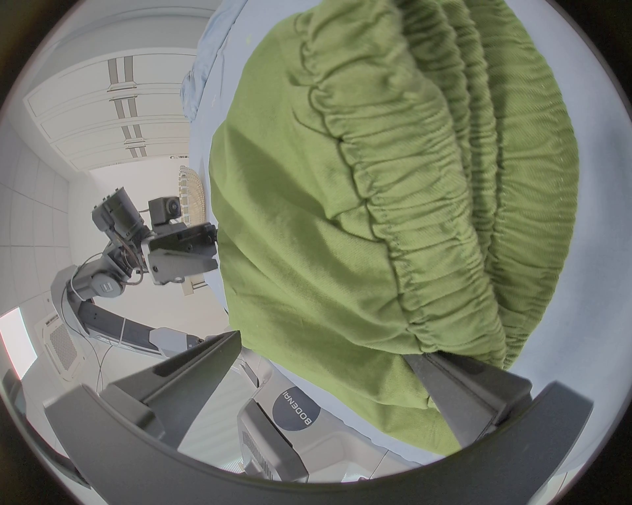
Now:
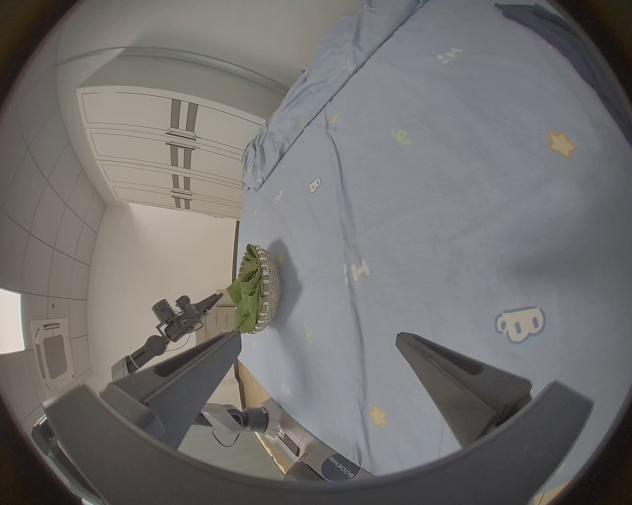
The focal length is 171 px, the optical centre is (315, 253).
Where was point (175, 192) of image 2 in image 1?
[129, 142]
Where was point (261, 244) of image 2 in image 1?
[196, 167]
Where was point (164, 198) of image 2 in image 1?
[120, 153]
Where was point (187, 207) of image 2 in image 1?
[143, 155]
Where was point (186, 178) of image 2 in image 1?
[135, 126]
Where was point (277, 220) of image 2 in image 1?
[200, 141]
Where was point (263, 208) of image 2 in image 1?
[196, 134]
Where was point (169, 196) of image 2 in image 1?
[123, 149]
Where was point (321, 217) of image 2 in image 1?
[214, 126]
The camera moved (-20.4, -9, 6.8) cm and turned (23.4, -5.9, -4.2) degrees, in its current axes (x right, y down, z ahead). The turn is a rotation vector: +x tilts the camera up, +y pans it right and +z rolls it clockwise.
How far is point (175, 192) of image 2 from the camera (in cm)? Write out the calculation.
In image 1: (129, 142)
Lens distortion: too large to triangulate
Depth ~ 148.0 cm
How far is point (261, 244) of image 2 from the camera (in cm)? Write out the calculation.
In image 1: (196, 167)
Lens distortion: too large to triangulate
Depth ~ 68.4 cm
